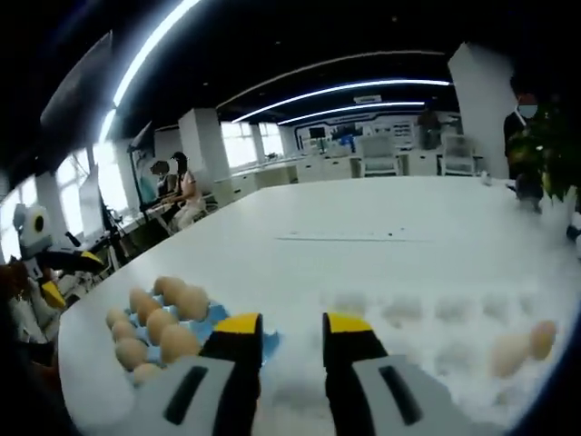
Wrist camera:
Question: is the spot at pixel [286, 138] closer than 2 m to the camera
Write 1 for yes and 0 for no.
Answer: 0

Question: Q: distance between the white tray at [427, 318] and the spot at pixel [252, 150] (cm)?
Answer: approx. 622.1 cm

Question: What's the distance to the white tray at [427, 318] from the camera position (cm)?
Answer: approx. 14.3 cm

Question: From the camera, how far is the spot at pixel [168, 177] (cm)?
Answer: approx. 219.0 cm

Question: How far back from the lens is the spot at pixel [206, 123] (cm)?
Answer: approx. 358.8 cm

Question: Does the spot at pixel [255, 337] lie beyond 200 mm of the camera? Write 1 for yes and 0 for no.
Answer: 0

